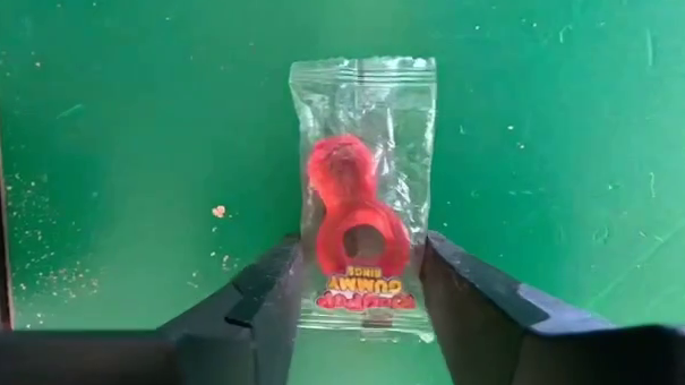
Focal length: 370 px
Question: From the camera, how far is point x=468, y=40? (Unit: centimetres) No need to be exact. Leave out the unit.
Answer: 10

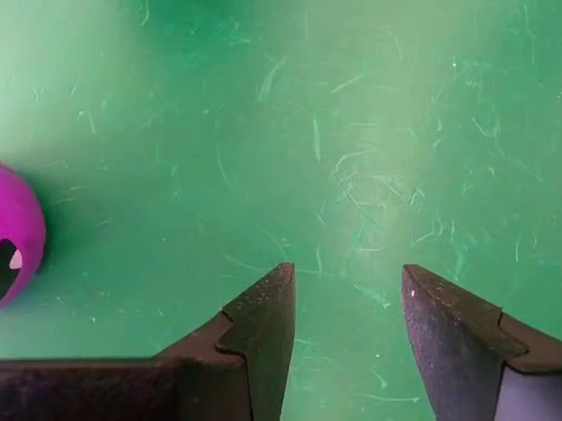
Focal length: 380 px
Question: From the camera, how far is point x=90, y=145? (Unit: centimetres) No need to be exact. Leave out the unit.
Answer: 30

